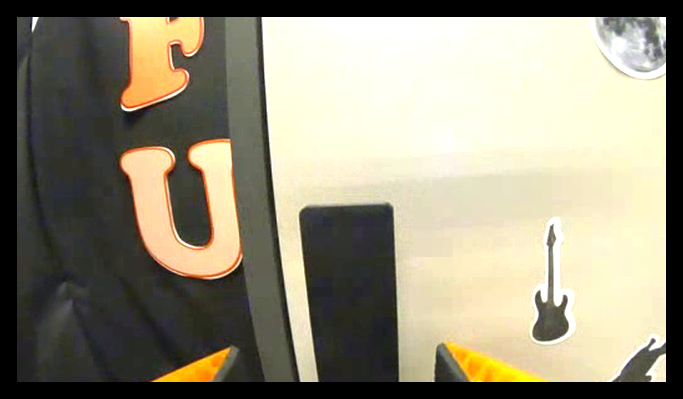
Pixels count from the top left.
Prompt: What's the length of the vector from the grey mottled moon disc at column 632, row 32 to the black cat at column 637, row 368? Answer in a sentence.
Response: Measured in 3D, the distance from the grey mottled moon disc at column 632, row 32 to the black cat at column 637, row 368 is 17.9 cm.

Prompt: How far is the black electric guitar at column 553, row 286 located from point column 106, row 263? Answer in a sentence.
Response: The distance from the black electric guitar at column 553, row 286 to point column 106, row 263 is 92.2 cm.

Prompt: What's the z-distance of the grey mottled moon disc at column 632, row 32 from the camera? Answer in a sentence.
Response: The grey mottled moon disc at column 632, row 32 appears at a camera distance of 12.7 cm.

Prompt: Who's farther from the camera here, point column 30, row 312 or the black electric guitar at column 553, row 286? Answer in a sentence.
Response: Of point column 30, row 312 and the black electric guitar at column 553, row 286, the one sitting further away is point column 30, row 312.

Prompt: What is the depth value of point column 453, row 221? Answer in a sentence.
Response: The distance between the lens and point column 453, row 221 is 15.3 cm.

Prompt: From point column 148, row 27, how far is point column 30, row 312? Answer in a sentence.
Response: A straight line from point column 148, row 27 to point column 30, row 312 would be 79.5 cm long.

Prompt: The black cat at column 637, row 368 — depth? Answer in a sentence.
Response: From the lens, the black cat at column 637, row 368 is about 14.4 cm away.

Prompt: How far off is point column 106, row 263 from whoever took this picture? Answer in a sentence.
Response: In camera coordinates, point column 106, row 263 has a depth of 81.6 cm.

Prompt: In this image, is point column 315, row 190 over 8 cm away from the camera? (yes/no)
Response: yes

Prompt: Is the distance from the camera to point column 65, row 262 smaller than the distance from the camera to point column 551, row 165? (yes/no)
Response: no

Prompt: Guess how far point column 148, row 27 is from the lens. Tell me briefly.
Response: The scene depth at point column 148, row 27 is 75.2 cm.

